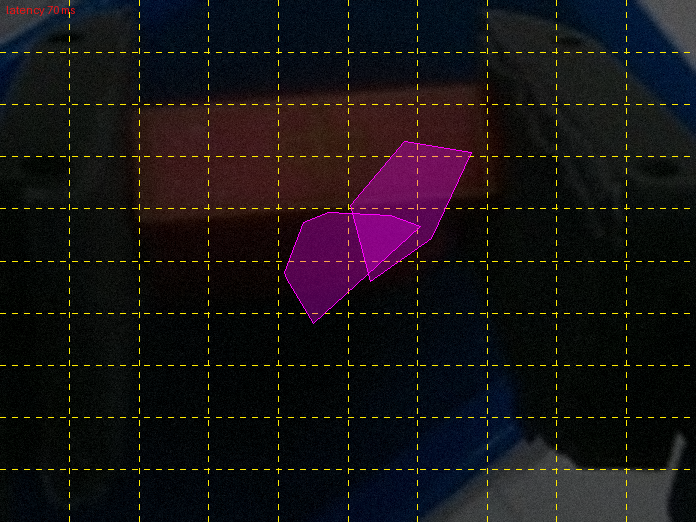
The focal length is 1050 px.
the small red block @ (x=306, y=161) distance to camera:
10 cm
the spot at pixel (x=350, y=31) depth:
15 cm
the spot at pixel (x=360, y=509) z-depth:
13 cm
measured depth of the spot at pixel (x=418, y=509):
14 cm
